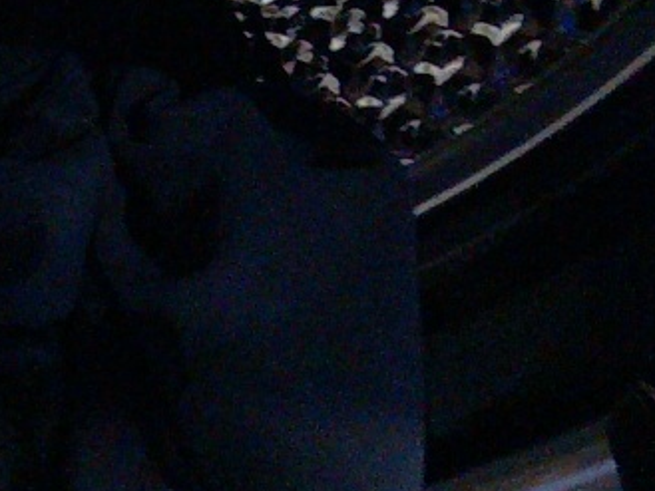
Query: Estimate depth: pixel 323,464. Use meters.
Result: Around 0.183 meters
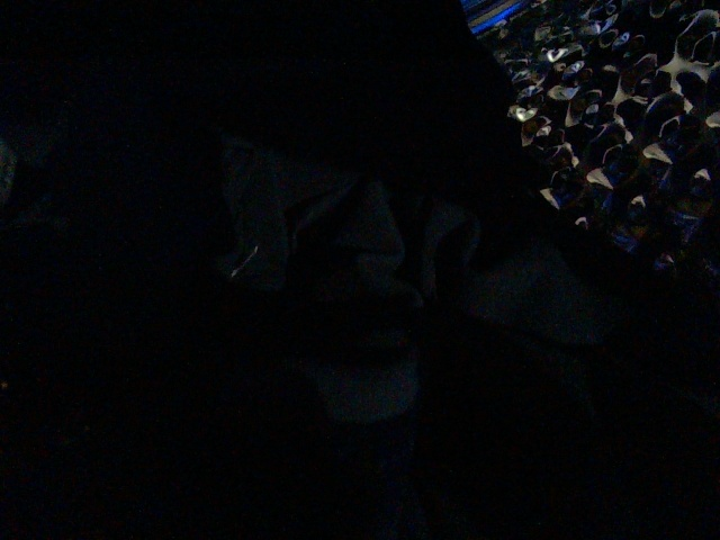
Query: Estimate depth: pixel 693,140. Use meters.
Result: Around 0.236 meters
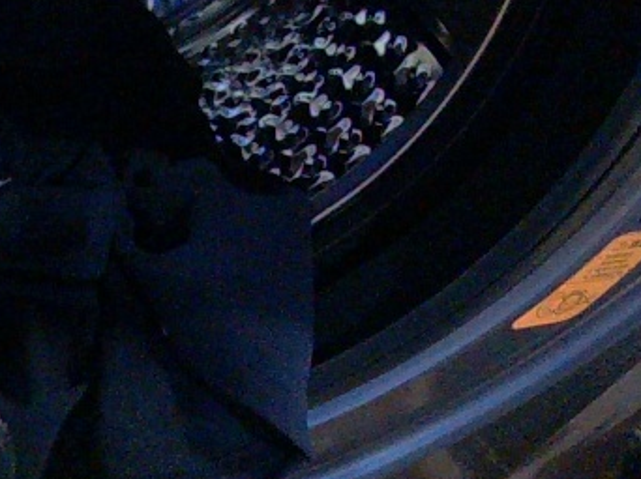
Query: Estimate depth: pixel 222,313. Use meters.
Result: Around 0.310 meters
